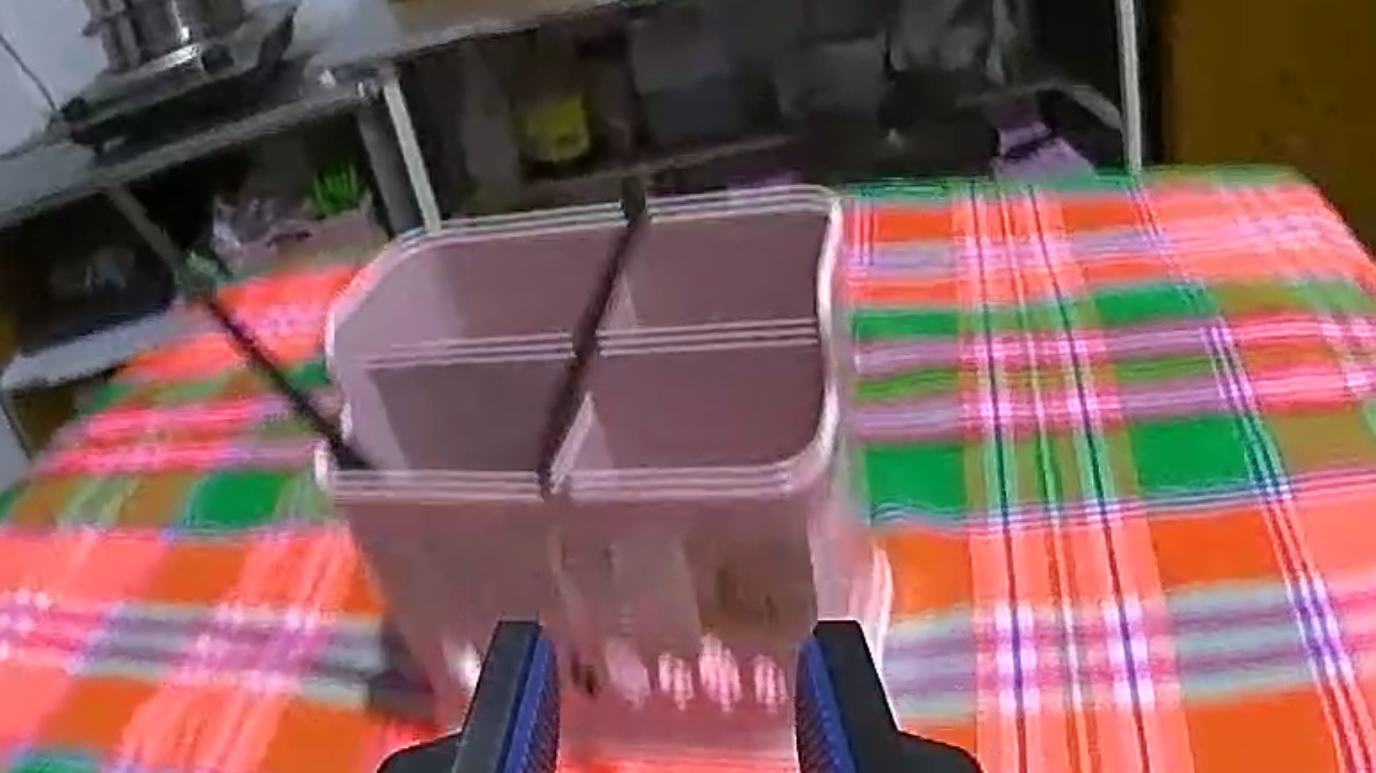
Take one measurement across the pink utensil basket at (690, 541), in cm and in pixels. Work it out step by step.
True span ≈ 16.9 cm
Opposite edges: (567, 214), (630, 753)
Span in pixels = √((630 − 567)² + (753 − 214)²) = 543 px
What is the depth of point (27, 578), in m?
0.47
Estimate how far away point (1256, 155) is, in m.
1.58
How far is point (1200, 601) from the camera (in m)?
0.32
